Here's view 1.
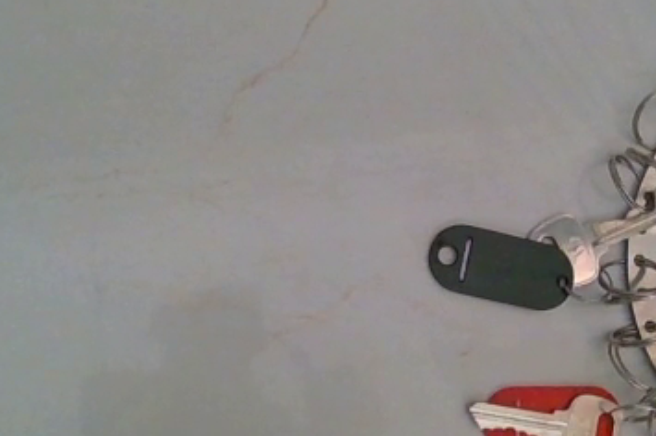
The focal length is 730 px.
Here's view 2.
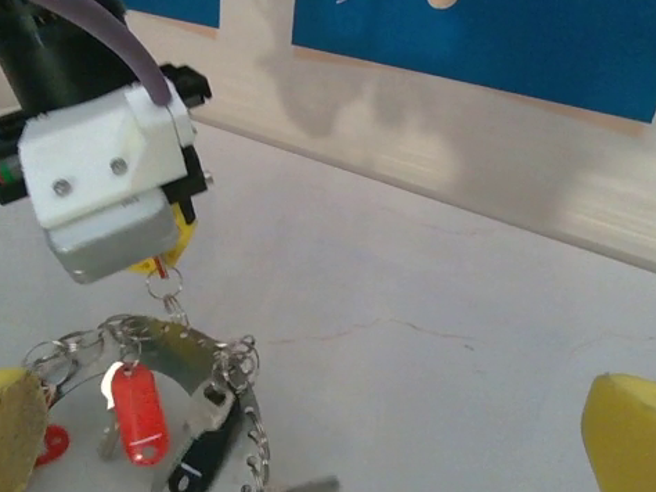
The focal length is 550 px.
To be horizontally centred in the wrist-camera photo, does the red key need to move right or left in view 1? left
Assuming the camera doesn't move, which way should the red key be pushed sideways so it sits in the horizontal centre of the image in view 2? right
